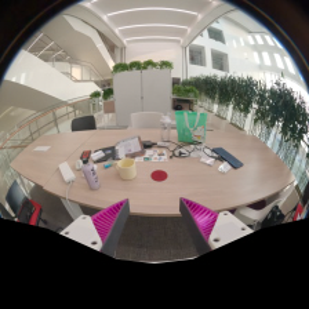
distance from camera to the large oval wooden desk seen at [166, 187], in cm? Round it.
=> approximately 59 cm
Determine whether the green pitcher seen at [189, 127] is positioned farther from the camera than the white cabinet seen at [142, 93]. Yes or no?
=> no
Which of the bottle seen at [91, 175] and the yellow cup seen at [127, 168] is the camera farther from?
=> the yellow cup
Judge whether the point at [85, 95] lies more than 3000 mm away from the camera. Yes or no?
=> yes
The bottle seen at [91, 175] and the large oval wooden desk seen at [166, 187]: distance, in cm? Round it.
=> approximately 37 cm
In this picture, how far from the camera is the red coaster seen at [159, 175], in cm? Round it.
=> approximately 66 cm
